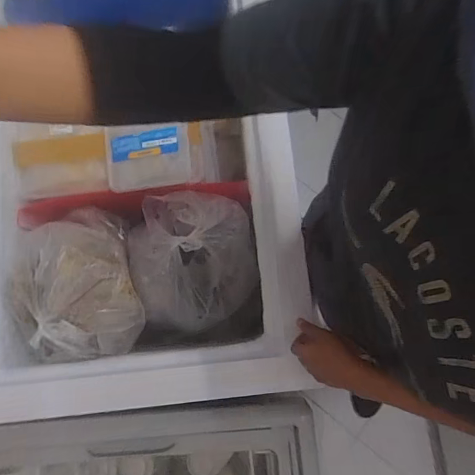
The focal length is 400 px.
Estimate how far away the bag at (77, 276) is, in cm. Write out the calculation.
Opposite edges: (78, 209), (78, 361)
Actual size ≈ 29.7 cm
Apparent size = 361 - 209 = 152 px
Distance = focal length * actual size / apparent size = 400 * 29.7 / 152 = 78.2 cm
